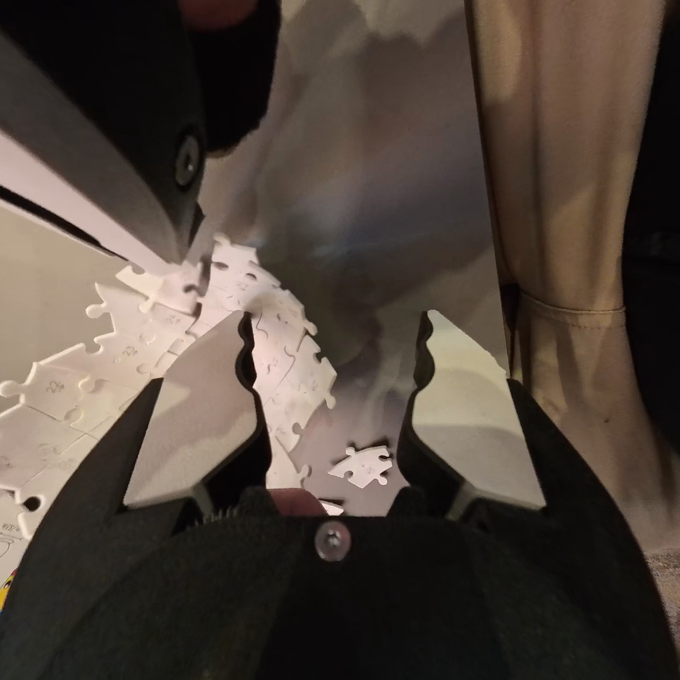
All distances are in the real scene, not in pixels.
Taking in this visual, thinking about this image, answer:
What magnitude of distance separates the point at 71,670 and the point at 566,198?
18.2 centimetres

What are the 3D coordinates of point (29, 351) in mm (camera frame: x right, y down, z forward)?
(-177, 7, 166)

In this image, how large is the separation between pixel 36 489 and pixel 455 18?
0.220m

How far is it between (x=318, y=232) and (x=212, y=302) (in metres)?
0.058

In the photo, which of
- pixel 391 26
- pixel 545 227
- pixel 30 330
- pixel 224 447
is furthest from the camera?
pixel 30 330

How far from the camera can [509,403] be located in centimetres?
8.0

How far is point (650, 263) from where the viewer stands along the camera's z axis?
0.114 meters

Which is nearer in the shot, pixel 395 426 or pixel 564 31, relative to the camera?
pixel 564 31

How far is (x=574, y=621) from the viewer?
0.042 m

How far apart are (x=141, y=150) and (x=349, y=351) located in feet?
0.417

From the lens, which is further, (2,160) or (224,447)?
(224,447)

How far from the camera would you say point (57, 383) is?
11.5cm

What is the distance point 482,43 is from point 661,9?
0.165 ft

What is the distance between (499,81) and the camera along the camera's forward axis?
11.3cm

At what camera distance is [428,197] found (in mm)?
122

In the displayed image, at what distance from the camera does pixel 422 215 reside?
0.125 m

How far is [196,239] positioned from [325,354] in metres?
0.084

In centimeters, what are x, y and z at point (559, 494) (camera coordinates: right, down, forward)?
(4.4, 3.1, 6.0)

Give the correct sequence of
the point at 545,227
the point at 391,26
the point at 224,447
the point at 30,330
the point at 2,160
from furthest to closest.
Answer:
the point at 30,330
the point at 545,227
the point at 391,26
the point at 224,447
the point at 2,160

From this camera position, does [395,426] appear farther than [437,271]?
Yes

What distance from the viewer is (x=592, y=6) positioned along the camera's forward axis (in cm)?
9.7

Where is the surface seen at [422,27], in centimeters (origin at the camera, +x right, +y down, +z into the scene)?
(2.8, -10.7, 10.0)

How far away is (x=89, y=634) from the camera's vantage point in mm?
40
